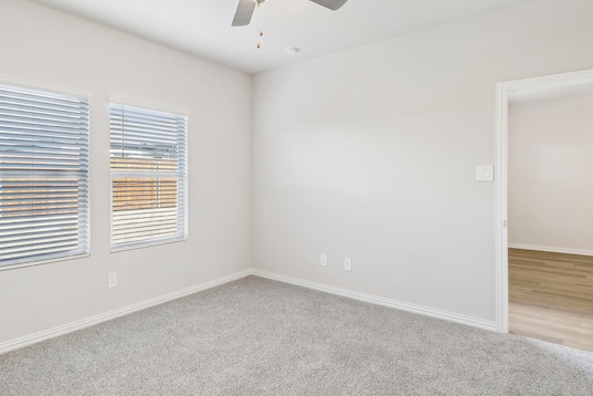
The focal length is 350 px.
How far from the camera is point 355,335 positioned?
2.81 m

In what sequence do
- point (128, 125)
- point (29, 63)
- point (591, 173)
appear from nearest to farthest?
point (29, 63)
point (128, 125)
point (591, 173)

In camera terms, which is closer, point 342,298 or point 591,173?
point 342,298

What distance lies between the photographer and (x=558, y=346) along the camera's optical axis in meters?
2.65

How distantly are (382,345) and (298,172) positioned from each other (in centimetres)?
215

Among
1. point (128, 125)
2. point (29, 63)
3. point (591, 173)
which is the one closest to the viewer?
point (29, 63)

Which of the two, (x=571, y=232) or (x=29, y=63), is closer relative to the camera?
(x=29, y=63)

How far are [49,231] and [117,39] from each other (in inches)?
69.7

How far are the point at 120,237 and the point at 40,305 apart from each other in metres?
0.82

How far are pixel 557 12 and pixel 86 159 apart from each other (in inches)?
151

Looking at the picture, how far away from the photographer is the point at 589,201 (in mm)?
5861

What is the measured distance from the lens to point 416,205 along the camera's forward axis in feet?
11.0

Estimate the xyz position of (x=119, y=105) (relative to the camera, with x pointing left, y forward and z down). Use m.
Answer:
(1.61, 3.19, -0.84)

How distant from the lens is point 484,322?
118 inches

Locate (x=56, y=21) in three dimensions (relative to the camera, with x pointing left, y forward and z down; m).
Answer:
(1.89, 2.76, -1.38)

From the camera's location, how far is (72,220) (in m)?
2.88

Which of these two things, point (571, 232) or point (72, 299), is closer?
point (72, 299)

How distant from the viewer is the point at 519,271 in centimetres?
489

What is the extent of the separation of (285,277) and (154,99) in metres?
2.46

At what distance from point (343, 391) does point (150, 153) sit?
2730mm

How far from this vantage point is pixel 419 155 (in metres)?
3.32

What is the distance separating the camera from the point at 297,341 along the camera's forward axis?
8.84 ft

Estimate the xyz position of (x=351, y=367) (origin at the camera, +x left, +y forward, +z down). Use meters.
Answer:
(-0.36, 2.32, 1.12)
